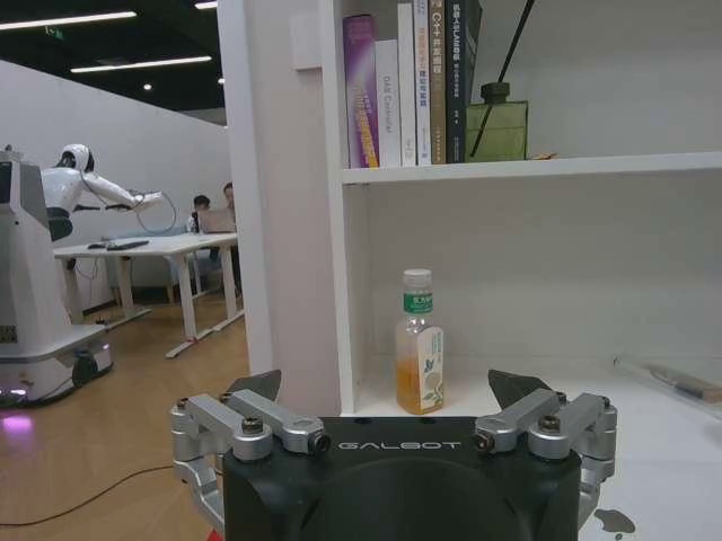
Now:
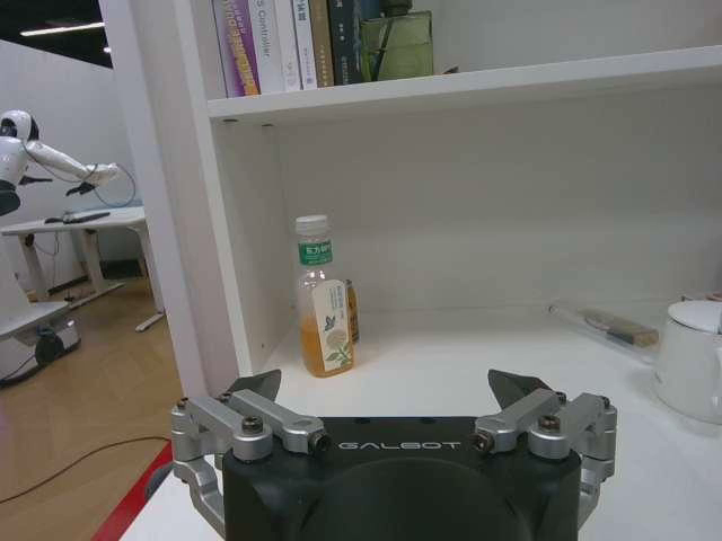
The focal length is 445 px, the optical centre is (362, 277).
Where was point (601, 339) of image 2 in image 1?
[670, 393]
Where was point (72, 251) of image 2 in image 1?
[105, 276]
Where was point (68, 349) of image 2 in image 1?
[101, 372]
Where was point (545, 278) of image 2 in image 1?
[607, 332]
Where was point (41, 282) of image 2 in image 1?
[77, 304]
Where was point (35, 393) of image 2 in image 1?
[71, 414]
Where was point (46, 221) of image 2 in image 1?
[89, 247]
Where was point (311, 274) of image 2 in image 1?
[413, 321]
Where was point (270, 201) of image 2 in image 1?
[364, 251]
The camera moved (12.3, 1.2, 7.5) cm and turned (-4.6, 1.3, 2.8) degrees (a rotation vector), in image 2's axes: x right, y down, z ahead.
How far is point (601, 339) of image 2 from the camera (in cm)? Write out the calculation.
Same point in image 1: (670, 393)
Lens distortion: small
Without the rotation = (670, 393) rotated by (4.6, -1.3, -2.8) degrees = (655, 340)
Disparity in x = 655 - 601 = 54 px
Pixels from centre = 655 - 362 = 293 px
Depth = (focal length * move right - pixels from centre * move ahead) / disparity = (445 * 12.3 - 293 * 7.5) / 54 = (5473.5 - 2197.5) / 54 = 3276 / 54 = 60.7 cm
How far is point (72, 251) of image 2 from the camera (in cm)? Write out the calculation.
Same point in image 1: (105, 276)
Lens distortion: small
Without the rotation = (105, 276) rotated by (4.6, -1.3, -2.8) degrees = (90, 253)
Disparity in x = 90 - 72 = 18 px
Pixels from centre = 90 - 362 = -272 px
Depth = (focal length * move right - pixels from centre * move ahead) / disparity = (445 * 12.3 - (-272) * 7.5) / 18 = (5473.5 - (-2040)) / 18 = 7513.5 / 18 = 417.4 cm
